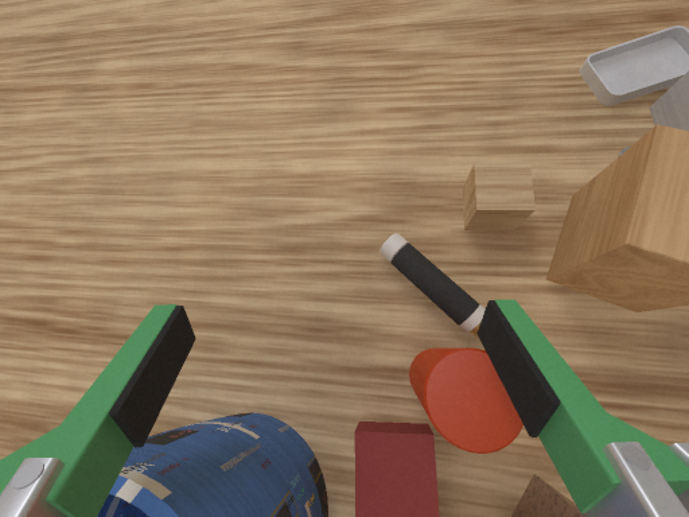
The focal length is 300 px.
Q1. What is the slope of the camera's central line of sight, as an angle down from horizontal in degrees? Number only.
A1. 72

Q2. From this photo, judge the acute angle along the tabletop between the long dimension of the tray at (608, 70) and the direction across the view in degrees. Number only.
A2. 16

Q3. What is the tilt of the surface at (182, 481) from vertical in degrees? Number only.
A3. 0

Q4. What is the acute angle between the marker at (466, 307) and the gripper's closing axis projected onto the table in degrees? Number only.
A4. 47

